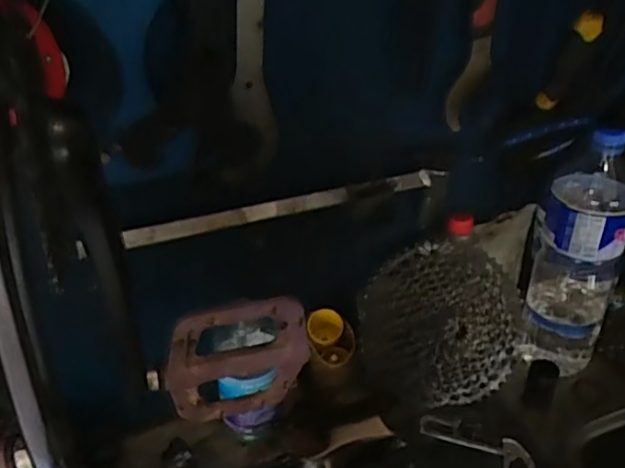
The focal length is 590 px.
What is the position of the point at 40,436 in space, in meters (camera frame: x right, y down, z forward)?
(-0.116, 0.087, 0.253)

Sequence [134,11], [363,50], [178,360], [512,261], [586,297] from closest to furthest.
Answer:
[178,360] < [134,11] < [363,50] < [586,297] < [512,261]

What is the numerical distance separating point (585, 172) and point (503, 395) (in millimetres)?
280

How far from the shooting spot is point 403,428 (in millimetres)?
651

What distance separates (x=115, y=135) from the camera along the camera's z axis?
489 millimetres

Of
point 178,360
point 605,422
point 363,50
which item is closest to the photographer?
point 178,360

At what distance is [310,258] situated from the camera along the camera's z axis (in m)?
0.640

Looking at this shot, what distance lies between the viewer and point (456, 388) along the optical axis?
69.2 cm

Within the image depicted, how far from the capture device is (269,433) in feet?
2.111

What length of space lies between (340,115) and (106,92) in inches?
13.97

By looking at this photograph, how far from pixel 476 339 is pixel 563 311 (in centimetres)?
16.1

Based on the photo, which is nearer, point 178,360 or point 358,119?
point 178,360

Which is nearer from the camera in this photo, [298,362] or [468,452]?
[298,362]

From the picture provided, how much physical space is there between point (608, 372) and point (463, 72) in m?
0.419

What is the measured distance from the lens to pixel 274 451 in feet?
2.102

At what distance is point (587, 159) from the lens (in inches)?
25.85

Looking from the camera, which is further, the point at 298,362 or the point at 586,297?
the point at 586,297

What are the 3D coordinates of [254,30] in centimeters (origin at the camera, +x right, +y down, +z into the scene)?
(-5.2, -18.0, 52.4)

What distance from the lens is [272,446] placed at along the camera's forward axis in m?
0.644

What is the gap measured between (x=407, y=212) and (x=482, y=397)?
24.1 cm

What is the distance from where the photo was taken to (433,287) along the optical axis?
2.249ft

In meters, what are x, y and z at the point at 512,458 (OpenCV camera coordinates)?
(0.215, 0.242, 0.637)

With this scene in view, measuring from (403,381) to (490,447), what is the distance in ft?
0.380
